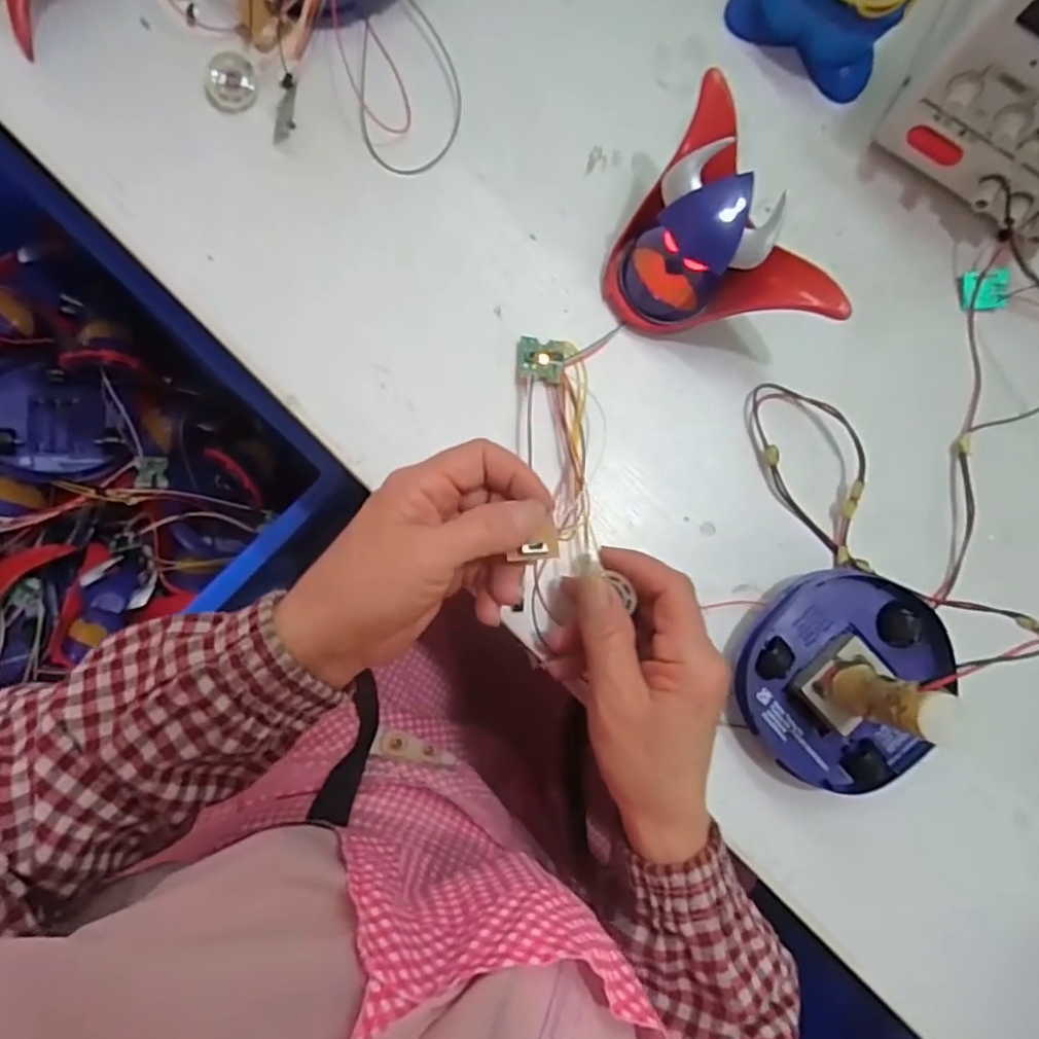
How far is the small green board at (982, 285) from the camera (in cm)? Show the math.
Endpoints: (957, 289), (1010, 289)
Actual span ≈ 3.2 cm
Span in pixels = 1010 − 957 = 53 px
Focal length ≈ 660 px
Distance = focal length × actual span ÷ span in pixels = 660 × 3.2 ÷ 53 = 39.8 cm
